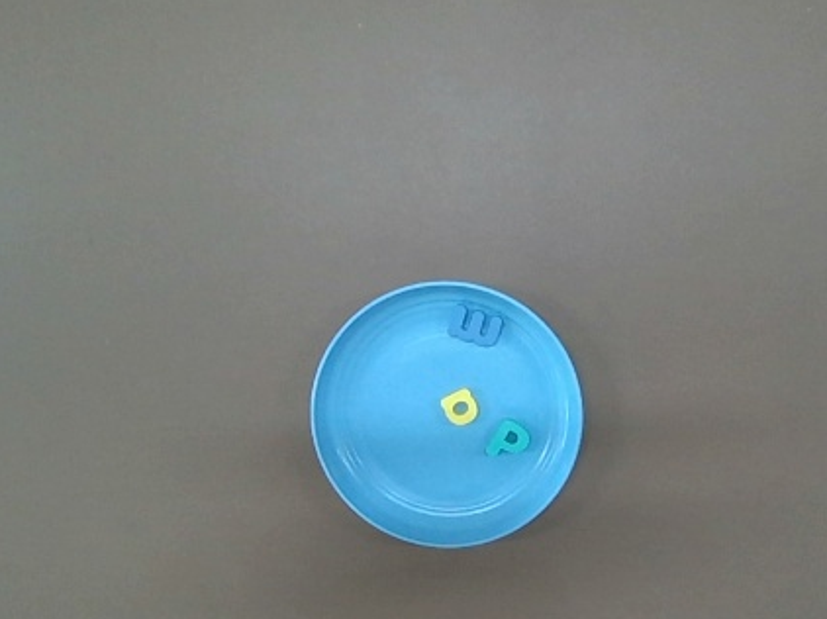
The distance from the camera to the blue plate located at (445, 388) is 570 mm.
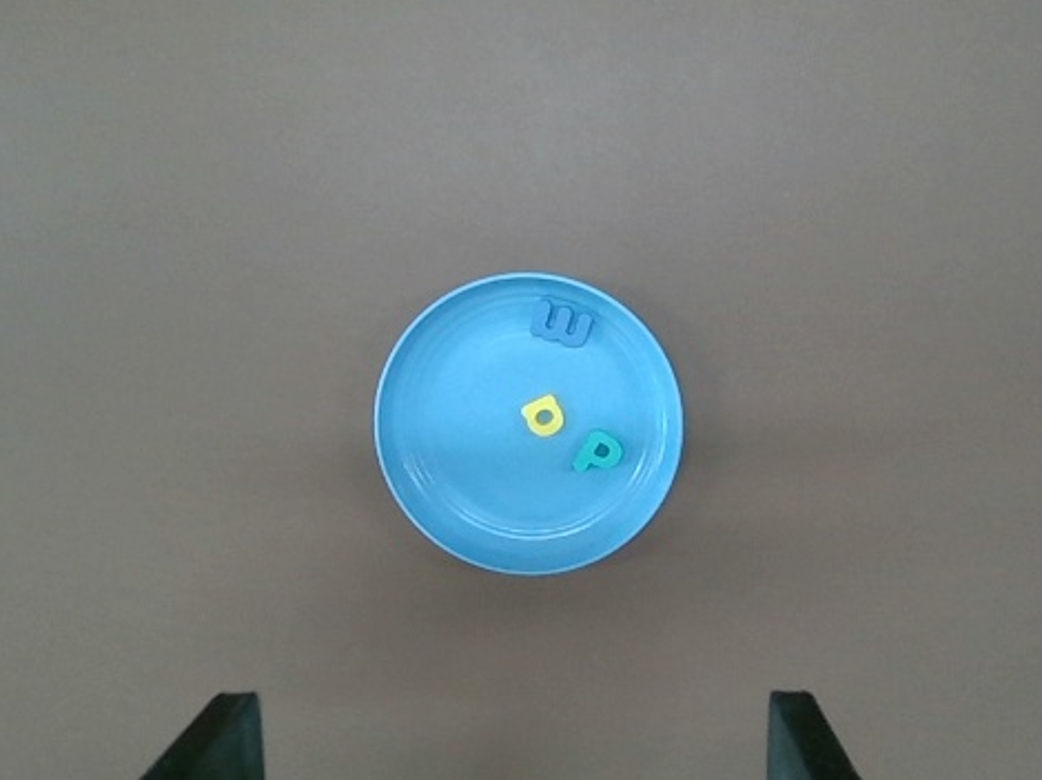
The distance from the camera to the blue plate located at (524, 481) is 578 mm.
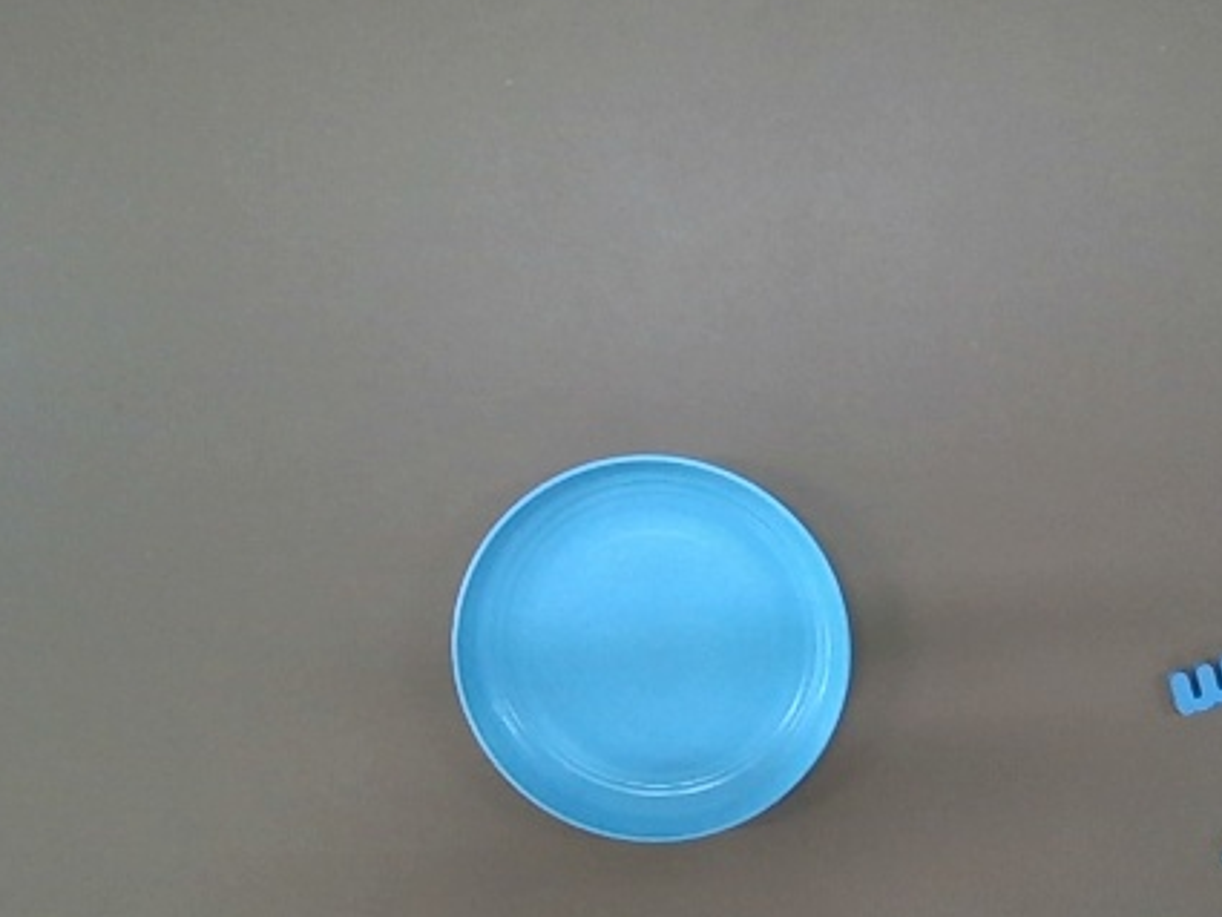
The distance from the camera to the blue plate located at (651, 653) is 575 mm.
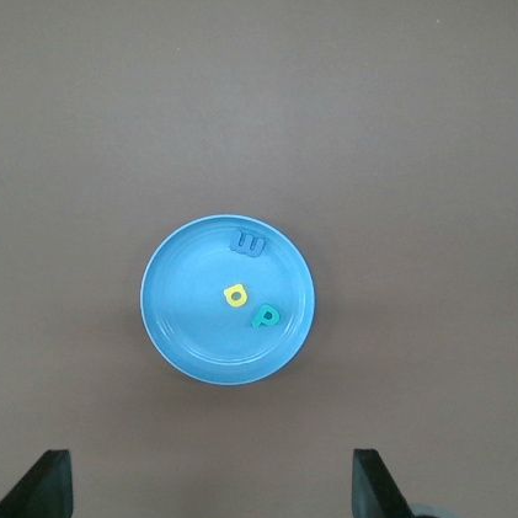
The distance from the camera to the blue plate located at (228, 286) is 561 mm.
